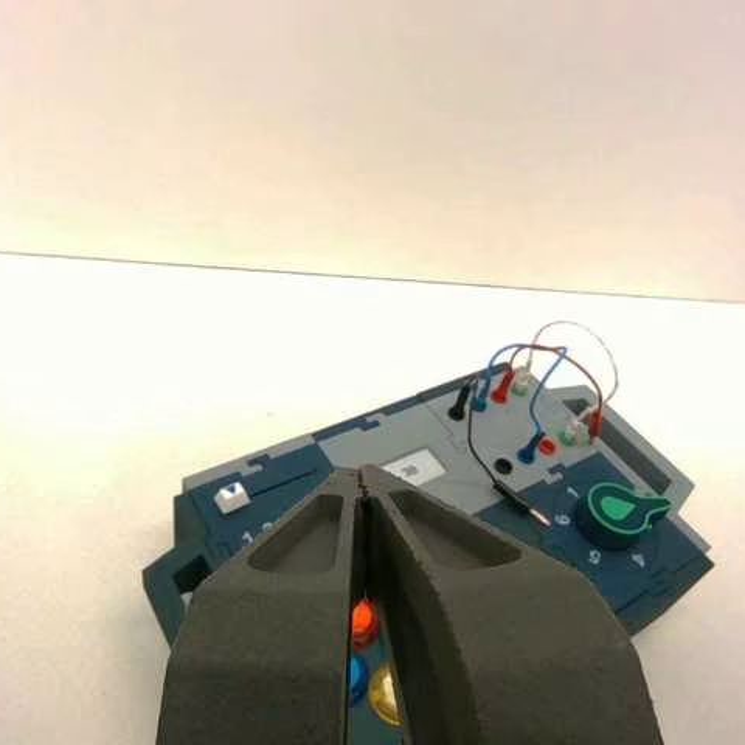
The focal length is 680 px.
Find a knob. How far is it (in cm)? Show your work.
Position in the image: (615, 512)
Edge pixels: (576, 505), (650, 528)
Apparent span = sqrt((650 - 576)^2 + (528 - 505)^2) = 77 px
True span: about 4.9 cm
Distance = focal length * true span / apparent span = 680 * 4.9 / 77 = 43.3 cm
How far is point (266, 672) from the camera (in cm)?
6.9
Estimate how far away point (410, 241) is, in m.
0.749
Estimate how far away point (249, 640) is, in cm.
7.1
